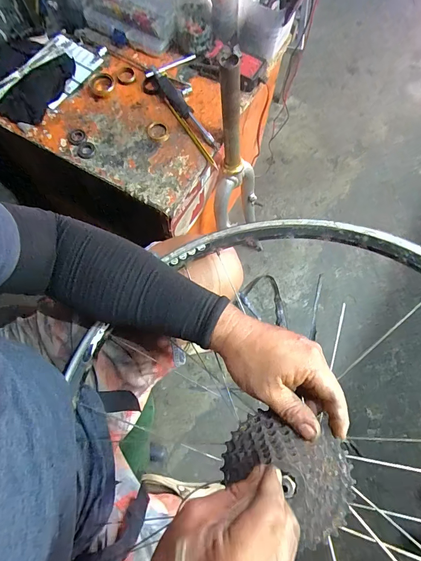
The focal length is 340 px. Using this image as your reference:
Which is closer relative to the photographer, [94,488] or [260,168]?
[94,488]

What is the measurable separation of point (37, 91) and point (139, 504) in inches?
27.31

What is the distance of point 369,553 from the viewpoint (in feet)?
2.66

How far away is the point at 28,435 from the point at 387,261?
1018mm

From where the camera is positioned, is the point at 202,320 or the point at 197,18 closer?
the point at 202,320

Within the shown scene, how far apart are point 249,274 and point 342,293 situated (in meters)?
0.29

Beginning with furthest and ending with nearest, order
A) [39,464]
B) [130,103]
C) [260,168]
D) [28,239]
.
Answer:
[260,168], [130,103], [28,239], [39,464]

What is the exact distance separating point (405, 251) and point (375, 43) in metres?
1.29

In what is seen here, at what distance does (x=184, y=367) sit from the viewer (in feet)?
3.02

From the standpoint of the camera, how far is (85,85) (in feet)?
1.98

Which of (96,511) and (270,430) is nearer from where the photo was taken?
(270,430)

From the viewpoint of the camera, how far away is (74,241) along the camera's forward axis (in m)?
0.38

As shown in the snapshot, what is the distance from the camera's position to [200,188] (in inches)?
25.01

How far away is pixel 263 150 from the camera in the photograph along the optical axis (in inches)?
43.33

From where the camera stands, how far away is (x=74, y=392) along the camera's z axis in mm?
424

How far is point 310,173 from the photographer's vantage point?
1.13 meters

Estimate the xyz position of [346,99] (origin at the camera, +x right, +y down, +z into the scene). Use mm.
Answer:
(487, -649, 1210)

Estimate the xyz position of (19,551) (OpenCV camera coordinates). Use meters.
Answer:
(-0.161, 0.229, 0.285)

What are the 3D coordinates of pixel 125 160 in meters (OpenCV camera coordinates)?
(-0.141, -0.200, 0.563)

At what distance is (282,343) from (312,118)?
112.3 centimetres

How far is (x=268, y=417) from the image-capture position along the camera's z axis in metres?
0.34

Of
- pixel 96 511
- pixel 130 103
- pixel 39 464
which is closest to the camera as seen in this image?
pixel 39 464

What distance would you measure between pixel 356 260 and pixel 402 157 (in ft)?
1.38
